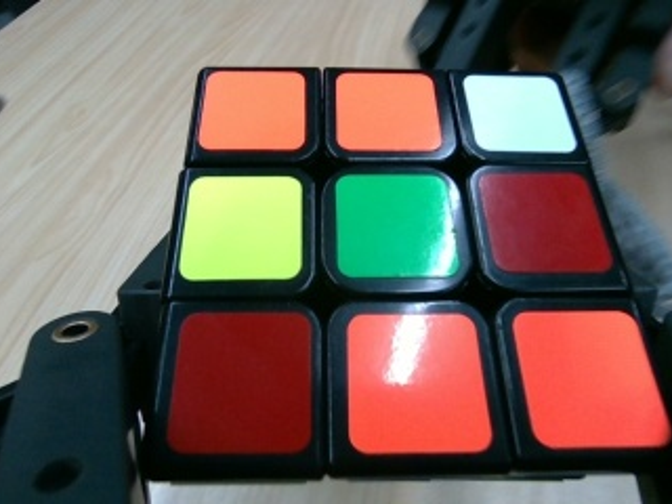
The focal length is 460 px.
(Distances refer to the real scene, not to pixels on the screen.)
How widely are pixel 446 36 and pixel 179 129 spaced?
227 mm

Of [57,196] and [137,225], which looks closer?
[137,225]

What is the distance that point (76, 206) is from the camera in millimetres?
283

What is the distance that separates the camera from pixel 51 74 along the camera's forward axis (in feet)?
1.282

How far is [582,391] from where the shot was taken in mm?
62

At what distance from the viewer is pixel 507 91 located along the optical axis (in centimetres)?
8.9

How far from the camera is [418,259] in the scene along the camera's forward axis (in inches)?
2.81

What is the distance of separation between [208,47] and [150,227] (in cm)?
20.7

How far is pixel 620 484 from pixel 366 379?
0.516 feet

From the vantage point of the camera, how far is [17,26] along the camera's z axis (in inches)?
18.01

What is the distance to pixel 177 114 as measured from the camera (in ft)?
1.098

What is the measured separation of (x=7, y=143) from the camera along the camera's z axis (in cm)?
33.3

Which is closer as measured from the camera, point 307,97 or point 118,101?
point 307,97

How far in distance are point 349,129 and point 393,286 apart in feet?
0.102

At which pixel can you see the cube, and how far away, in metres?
(400, 269), 0.071 metres

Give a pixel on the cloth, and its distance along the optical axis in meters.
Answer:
(637, 225), 0.154 meters

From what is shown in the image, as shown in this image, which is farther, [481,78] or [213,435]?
[481,78]

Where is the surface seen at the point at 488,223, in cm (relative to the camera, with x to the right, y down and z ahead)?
(2.5, -0.5, 7.5)

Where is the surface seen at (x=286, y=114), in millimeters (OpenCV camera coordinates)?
(-9, -25, 84)
